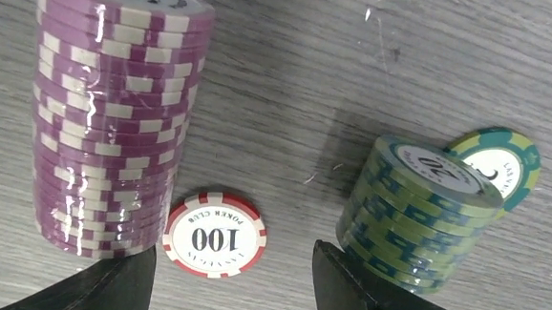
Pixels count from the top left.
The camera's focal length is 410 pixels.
1. Sighting down the gripper, is the red-and-white chip seen at (215,236) within 2 centimeters of that line? (Y/N)
Y
2. The distance from the gripper fingertips to the green chip seen at (494,150) is what in cm? Just the number.
9.7
3. What depth does the camera see the red-and-white chip seen at (215,236) at in cm? Just the number.
15.8
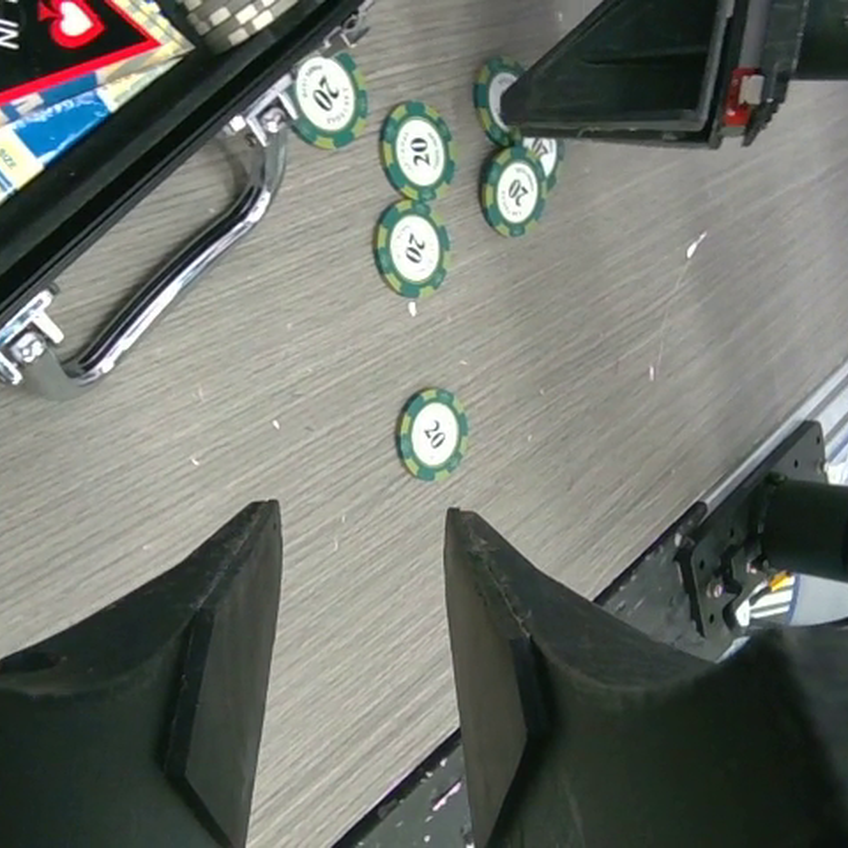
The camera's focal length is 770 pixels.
4. The distance from the gripper fingertips to the green-rimmed round poker chip seen at (514,186) is what in cm? Just the number.
24.6
5. What depth does the camera see the green chip seen at (431,423) at in cm? Just the number.
32.9
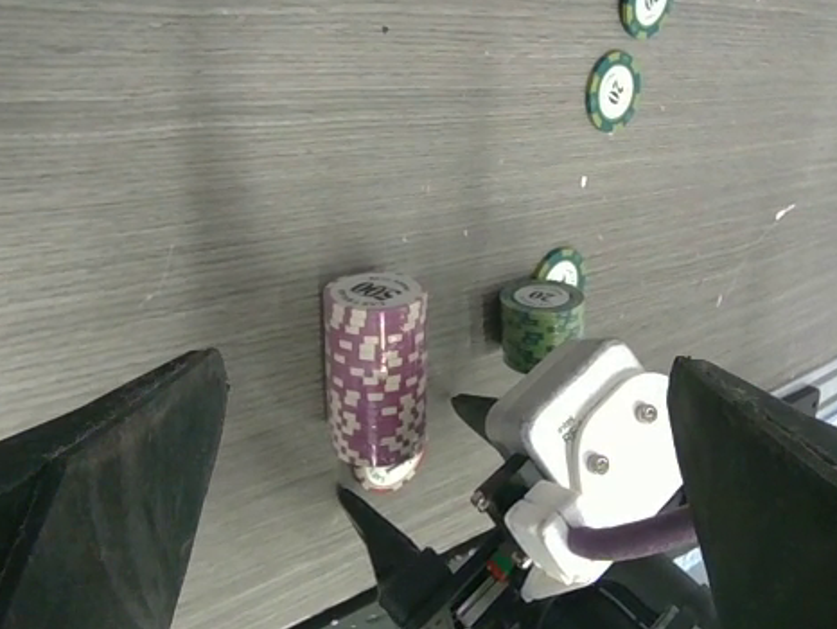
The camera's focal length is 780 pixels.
6. The distance from the gripper fingertips to the green chip seen at (613,88) is what in cm? Just the number.
27.4
